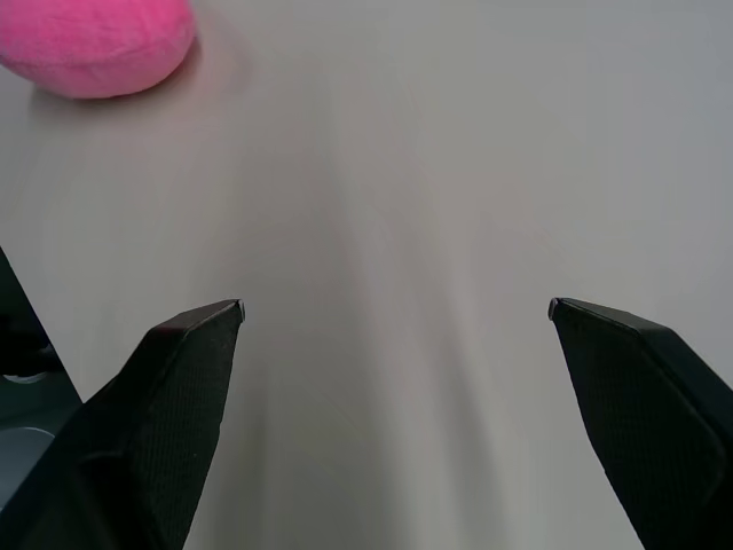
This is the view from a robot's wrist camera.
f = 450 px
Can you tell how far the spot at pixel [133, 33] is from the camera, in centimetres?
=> 20 centimetres from the camera.
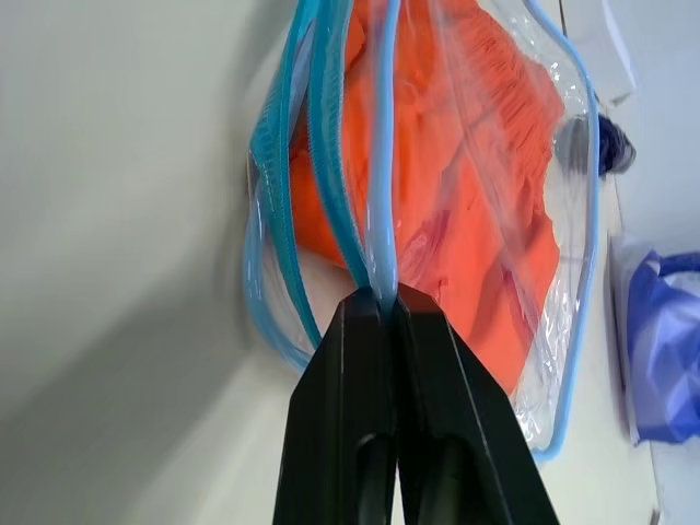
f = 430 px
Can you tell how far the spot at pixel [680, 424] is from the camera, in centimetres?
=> 37 centimetres from the camera.
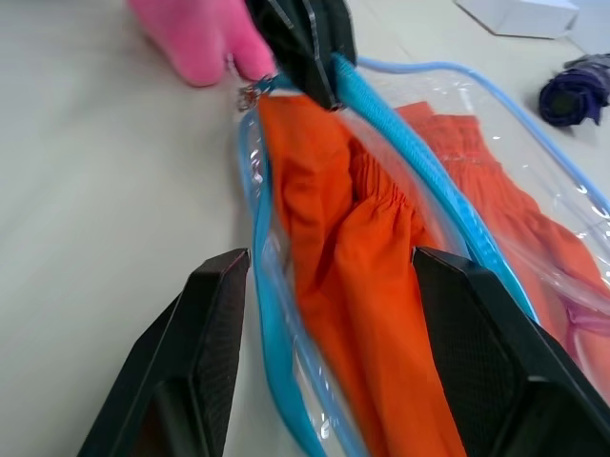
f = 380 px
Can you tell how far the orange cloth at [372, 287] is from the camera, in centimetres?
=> 15 centimetres from the camera.
